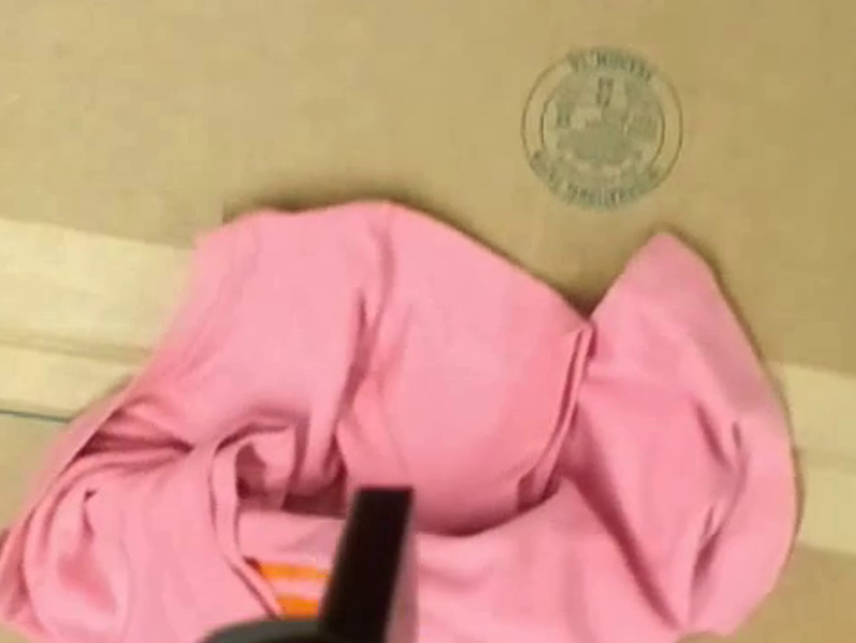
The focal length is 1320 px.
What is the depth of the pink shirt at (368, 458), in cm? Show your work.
Real size ≈ 25.7 cm
Edges: (69, 423), (797, 508)
Apparent size = √((797 − 69)² + (508 − 423)²) = 733 px
Depth = focal length × real size ÷ apparent size = 1320 × 25.7 ÷ 733 = 46.3 cm
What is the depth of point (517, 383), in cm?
44.5
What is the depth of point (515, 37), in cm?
41.3
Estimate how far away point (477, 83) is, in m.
0.419
